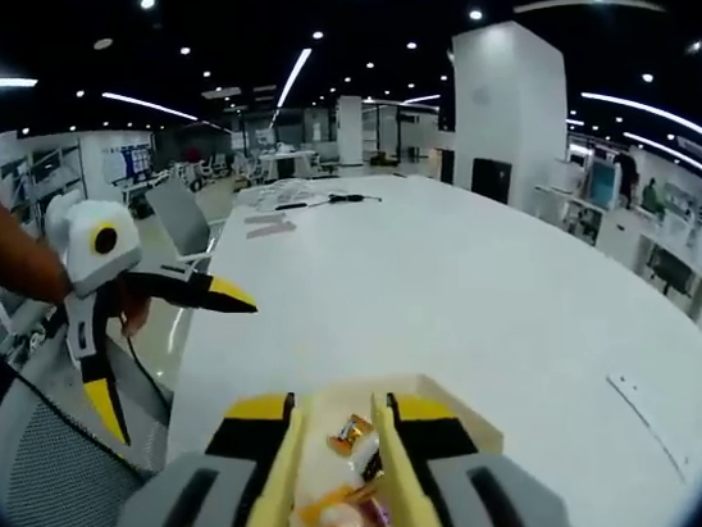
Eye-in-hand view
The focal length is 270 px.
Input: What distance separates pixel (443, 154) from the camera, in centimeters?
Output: 339.1 centimeters
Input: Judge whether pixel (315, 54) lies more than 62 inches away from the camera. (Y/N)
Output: Y
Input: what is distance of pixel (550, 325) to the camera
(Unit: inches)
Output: 13.9 inches
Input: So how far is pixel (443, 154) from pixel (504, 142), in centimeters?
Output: 119.0 centimeters
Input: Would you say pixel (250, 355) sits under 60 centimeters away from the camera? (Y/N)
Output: Y
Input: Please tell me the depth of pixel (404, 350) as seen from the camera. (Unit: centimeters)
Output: 33.3 centimeters
